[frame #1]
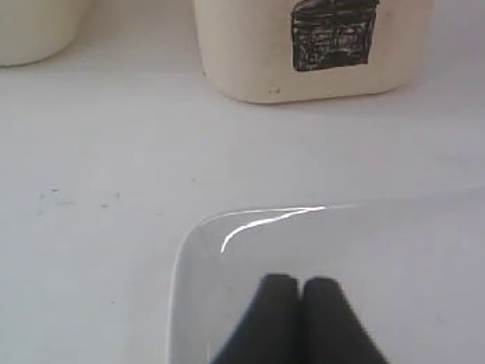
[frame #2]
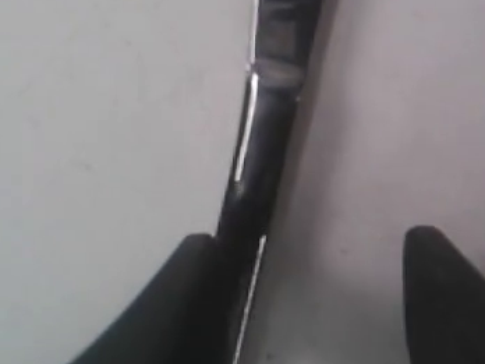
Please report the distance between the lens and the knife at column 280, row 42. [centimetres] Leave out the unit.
12.5

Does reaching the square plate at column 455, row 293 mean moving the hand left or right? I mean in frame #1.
right

